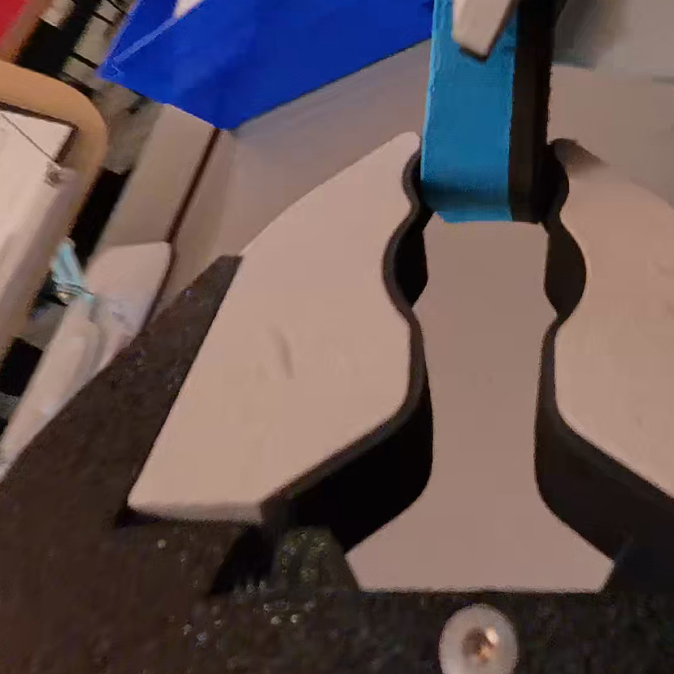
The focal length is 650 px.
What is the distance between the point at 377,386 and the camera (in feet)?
0.256

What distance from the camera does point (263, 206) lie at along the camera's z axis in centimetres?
46.3

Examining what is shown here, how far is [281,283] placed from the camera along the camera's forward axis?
0.093 metres

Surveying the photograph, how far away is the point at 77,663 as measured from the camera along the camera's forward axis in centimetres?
6.4

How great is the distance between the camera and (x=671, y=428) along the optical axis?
67 millimetres
